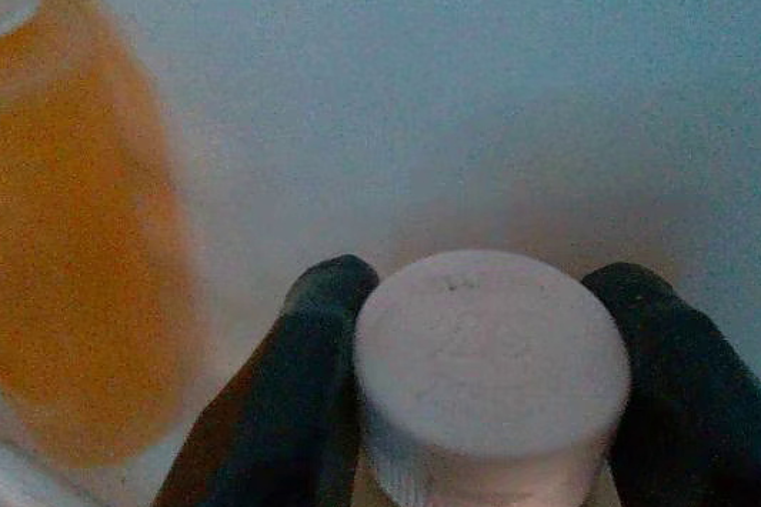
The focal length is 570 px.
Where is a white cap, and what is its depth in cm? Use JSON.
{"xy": [483, 350], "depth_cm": 7.2}
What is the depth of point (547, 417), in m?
0.07
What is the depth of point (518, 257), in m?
0.09
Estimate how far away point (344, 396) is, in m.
0.07
